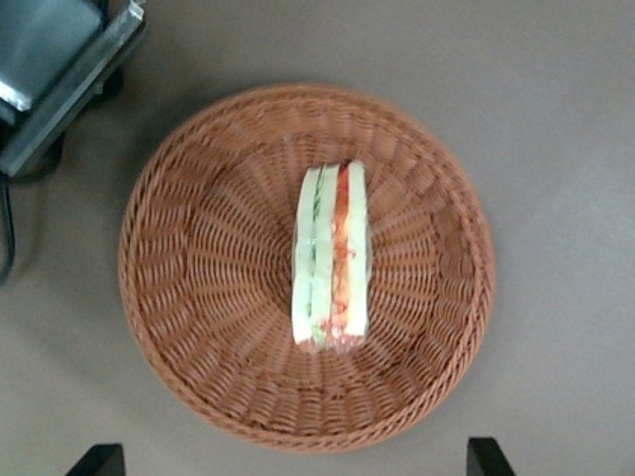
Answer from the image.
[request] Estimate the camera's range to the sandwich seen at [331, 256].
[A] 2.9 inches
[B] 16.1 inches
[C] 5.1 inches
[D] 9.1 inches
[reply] B
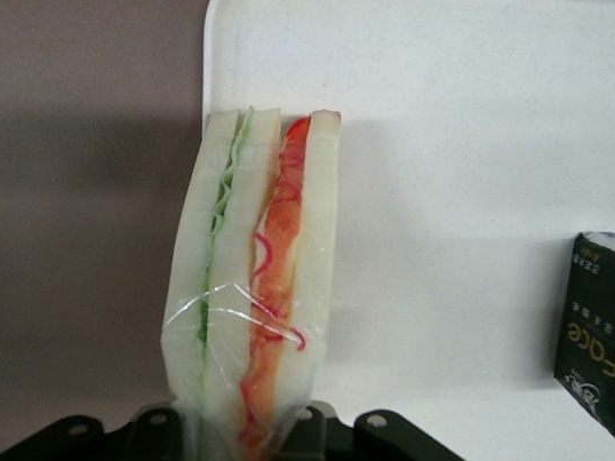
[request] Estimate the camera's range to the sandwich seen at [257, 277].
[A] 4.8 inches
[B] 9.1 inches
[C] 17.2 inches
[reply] A
